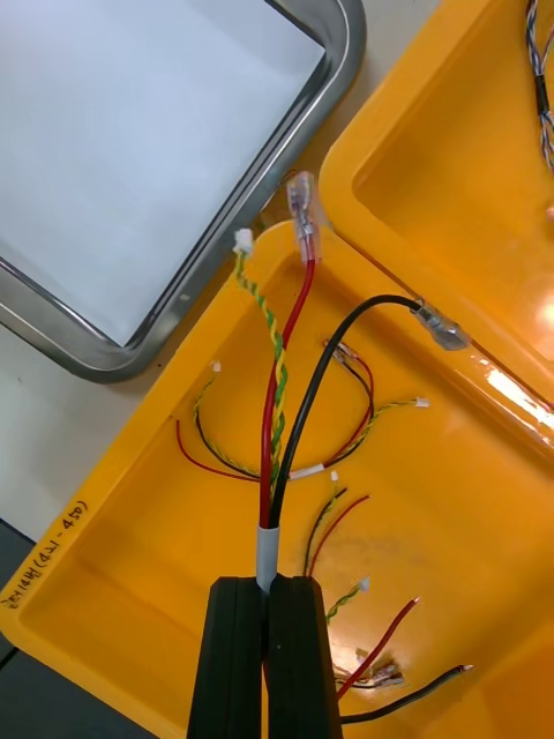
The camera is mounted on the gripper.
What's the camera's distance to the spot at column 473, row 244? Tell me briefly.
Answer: 272 mm.
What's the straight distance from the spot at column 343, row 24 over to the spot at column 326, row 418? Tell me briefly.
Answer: Around 219 mm.
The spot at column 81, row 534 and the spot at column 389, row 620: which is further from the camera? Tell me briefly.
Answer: The spot at column 389, row 620, by depth.
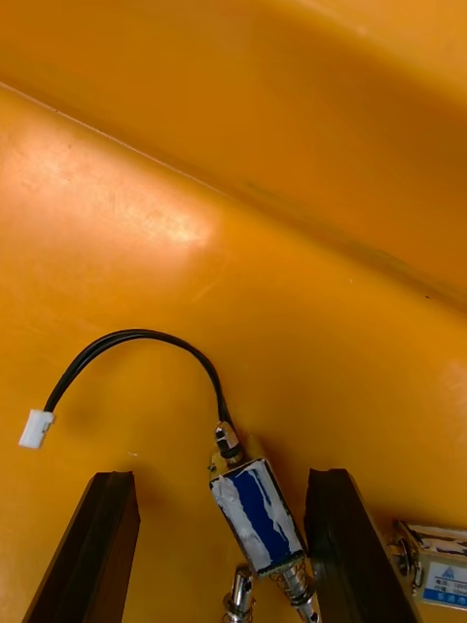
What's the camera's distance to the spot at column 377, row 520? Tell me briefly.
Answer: 111 mm.
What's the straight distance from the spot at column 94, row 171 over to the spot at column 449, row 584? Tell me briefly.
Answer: Around 143 mm.
